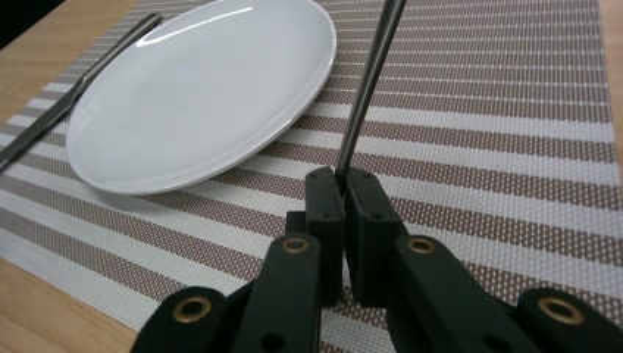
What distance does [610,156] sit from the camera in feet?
0.434

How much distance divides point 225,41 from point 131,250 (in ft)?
0.580

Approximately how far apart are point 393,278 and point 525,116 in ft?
0.417

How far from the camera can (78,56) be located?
1.129 feet

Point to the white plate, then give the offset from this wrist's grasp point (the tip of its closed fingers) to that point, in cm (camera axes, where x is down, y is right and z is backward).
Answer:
[197, 94], offset (-6.5, -9.1, -11.8)

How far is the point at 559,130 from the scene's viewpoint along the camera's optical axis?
145 mm

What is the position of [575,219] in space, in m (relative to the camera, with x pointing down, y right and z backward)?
(0.017, 0.102, -0.122)

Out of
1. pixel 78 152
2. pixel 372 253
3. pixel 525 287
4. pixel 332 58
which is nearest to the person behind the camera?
pixel 372 253

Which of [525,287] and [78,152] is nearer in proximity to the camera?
[525,287]

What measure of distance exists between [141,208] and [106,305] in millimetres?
54

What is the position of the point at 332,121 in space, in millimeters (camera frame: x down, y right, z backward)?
(-32, 13, -186)

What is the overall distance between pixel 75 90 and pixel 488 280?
0.346 m

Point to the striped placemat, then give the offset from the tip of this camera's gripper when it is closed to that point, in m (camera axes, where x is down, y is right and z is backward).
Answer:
(515, 111), offset (-0.039, 0.092, -0.045)

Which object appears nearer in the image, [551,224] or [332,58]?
[551,224]

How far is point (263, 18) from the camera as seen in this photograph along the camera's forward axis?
0.842 ft

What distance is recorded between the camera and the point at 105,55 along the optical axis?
1.012 ft

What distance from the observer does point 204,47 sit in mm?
265

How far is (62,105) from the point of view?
10.91 inches

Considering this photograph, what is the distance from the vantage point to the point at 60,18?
0.438m
